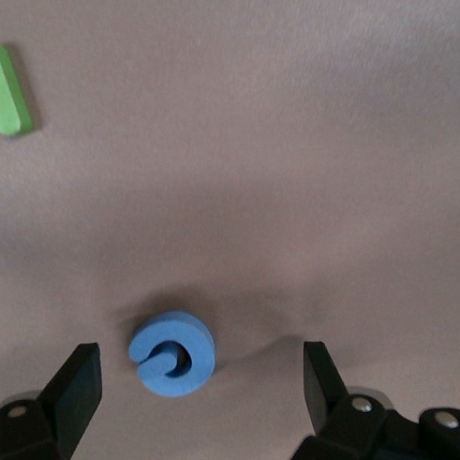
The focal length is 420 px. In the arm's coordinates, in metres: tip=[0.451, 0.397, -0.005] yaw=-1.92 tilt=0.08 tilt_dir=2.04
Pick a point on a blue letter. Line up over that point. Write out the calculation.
Blue letter: pixel (171, 353)
Where the gripper would land: (201, 355)
Offset right in the image ≈ -0.010 m
Offset up in the image ≈ 0.007 m
Image right, in the arm's axes = (cos(yaw), sin(yaw)) = (cos(-1.92), sin(-1.92)) = (-0.342, -0.940)
Image up, in the arm's axes = (-sin(yaw), cos(yaw)) = (0.940, -0.342)
Move = offset right × image right + offset up × image up = -0.010 × (-0.342, -0.940) + 0.007 × (0.940, -0.342) = (0.010, 0.007) m
Goal = tip + move = (0.451, 0.397) + (0.010, 0.007) = (0.461, 0.404) m
Distance to move = √(0.010² + 0.007²) = 0.012 m
Lined up to begin with (within 0.02 m)? 0.012 < 0.02, so yes
